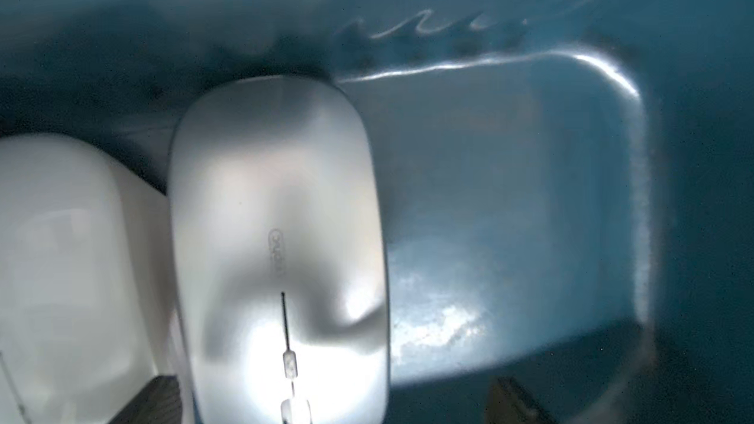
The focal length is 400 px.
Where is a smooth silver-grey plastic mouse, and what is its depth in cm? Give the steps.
Pixel: (271, 182)
Edges: (178, 282), (384, 262)
Span in pixels = sqrt((384 - 178)**2 + (282 - 262)**2) = 207 px
Actual span ~ 5.2 cm
Distance from the camera = focal length * actual span / span in pixels = 400 * 5.2 / 207 = 10.0 cm
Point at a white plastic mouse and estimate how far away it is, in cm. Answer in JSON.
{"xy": [34, 278], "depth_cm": 8.5}
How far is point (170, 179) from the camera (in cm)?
9.8
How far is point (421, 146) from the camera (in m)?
0.122
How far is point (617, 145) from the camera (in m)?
0.132
